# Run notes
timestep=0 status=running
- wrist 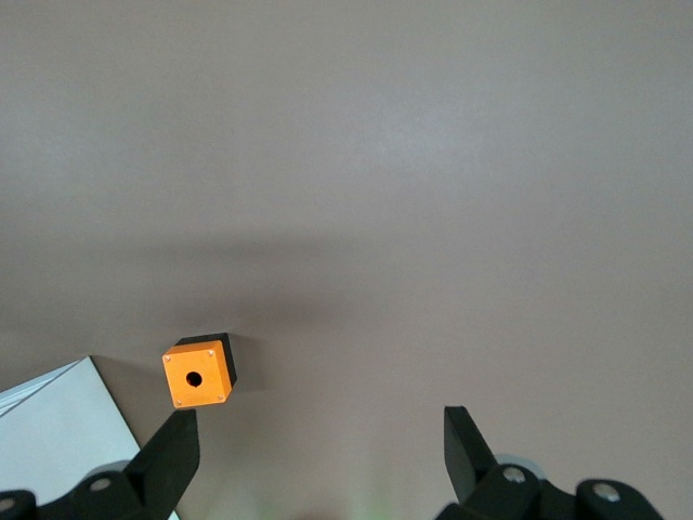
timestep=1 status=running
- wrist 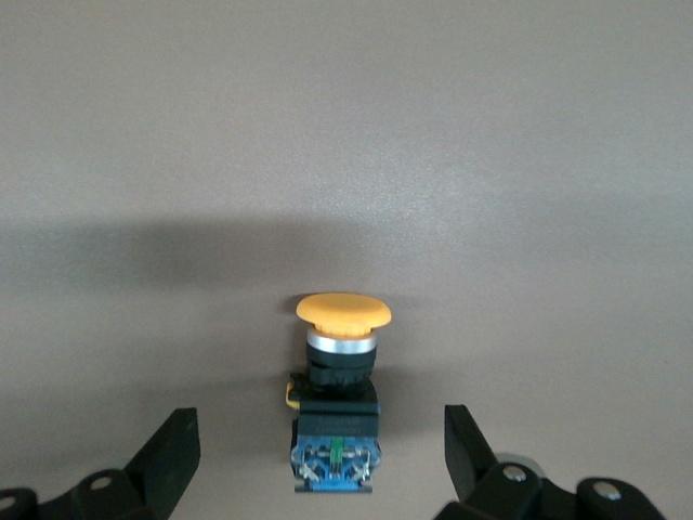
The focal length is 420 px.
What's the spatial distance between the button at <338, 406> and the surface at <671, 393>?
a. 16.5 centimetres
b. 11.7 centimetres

a

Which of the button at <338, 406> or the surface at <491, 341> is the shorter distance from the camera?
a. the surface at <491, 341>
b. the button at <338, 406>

b

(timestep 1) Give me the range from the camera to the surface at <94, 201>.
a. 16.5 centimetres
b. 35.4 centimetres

a

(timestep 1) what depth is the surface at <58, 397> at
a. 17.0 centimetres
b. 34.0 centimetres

a

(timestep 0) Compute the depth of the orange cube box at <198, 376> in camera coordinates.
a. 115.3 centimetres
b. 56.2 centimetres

b

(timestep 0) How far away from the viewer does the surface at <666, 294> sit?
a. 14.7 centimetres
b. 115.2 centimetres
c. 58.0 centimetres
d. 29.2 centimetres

c

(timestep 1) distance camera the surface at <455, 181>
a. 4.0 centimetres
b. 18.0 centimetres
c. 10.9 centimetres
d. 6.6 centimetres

b

